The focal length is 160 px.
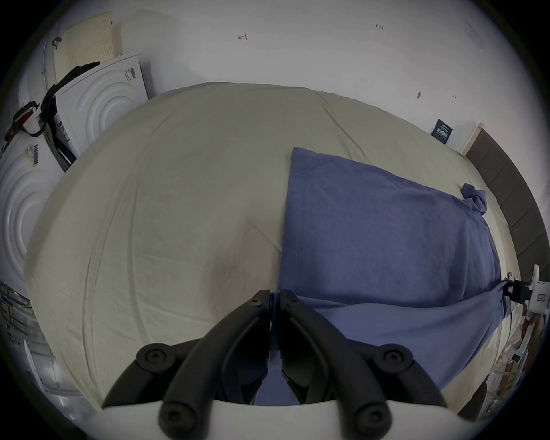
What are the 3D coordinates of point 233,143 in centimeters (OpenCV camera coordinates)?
(-7.0, -13.2, 25.0)

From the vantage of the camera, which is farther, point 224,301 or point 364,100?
point 364,100

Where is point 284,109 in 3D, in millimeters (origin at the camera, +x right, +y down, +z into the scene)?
(23, -283, 353)

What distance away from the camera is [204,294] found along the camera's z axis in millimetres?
128

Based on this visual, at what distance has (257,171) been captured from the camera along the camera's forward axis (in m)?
0.21

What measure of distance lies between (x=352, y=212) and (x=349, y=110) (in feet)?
1.48

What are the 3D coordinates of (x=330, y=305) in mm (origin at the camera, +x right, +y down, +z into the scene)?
(50, 77, 130)

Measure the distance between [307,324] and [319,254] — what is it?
9.6cm

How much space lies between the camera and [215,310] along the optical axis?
4.80 inches

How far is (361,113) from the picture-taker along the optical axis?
42.7 centimetres

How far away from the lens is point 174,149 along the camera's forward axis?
241 mm

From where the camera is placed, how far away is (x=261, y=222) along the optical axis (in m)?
0.17

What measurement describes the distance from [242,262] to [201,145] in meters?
0.22

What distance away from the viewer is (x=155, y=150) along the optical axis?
241mm

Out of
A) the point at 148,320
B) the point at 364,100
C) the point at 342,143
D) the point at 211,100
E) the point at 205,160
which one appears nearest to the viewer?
the point at 148,320

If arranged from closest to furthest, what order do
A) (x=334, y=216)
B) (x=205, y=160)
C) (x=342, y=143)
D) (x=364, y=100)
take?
(x=334, y=216) → (x=205, y=160) → (x=342, y=143) → (x=364, y=100)

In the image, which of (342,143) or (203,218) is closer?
(203,218)

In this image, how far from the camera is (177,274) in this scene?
135mm

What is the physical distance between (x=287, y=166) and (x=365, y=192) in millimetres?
117

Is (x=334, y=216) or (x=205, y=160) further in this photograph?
(x=205, y=160)

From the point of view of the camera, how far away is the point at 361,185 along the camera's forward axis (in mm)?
212

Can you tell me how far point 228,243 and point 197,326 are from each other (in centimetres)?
8.6

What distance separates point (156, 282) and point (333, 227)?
7.76 inches
